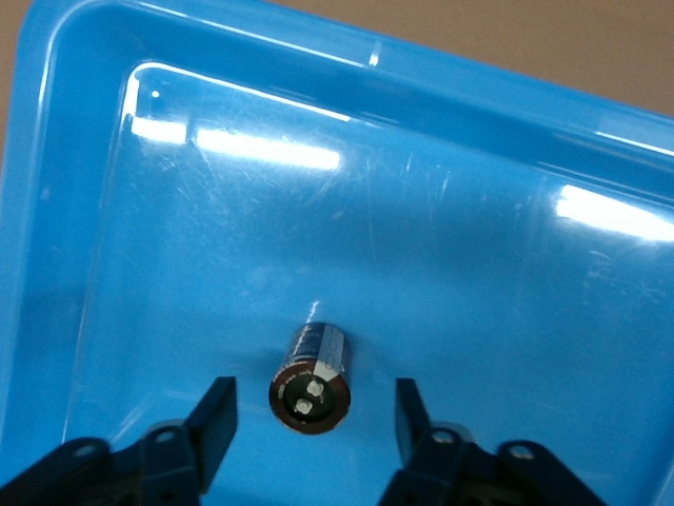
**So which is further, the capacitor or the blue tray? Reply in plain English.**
Looking at the capacitor and the blue tray, the one further back is the blue tray.

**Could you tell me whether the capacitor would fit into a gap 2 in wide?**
yes

